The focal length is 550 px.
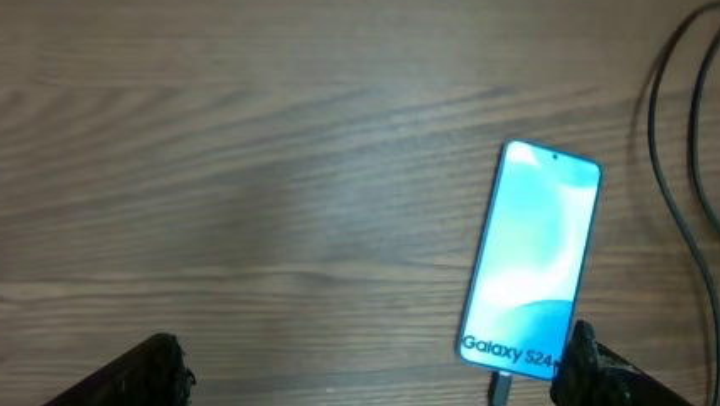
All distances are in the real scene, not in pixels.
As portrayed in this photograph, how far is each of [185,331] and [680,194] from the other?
1.206ft

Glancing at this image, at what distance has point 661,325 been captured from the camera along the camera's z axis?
0.397 metres

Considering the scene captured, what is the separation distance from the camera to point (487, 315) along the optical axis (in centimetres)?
37.6

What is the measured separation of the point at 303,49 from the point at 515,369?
264mm

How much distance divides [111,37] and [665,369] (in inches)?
17.88

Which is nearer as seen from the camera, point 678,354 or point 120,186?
point 120,186

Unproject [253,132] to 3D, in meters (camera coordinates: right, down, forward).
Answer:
(-0.072, -0.048, 0.371)

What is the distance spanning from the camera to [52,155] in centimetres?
35.8

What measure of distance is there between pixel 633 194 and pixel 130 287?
35.8cm

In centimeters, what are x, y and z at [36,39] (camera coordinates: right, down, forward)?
(-21.2, -10.7, 35.9)

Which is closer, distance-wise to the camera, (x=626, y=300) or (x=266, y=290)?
(x=266, y=290)

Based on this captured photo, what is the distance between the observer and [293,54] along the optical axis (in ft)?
1.231

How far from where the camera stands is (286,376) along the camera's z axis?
0.369m

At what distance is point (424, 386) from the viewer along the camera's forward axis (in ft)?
1.241

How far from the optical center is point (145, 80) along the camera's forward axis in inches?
14.37

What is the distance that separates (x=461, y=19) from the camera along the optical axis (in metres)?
0.389

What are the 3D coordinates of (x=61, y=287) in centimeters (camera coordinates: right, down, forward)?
(-18.9, 5.3, 35.6)

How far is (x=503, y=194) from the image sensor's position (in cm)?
38.0

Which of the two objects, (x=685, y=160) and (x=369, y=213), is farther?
(x=685, y=160)

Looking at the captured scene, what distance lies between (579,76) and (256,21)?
0.238m

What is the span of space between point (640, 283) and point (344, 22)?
28.7 centimetres
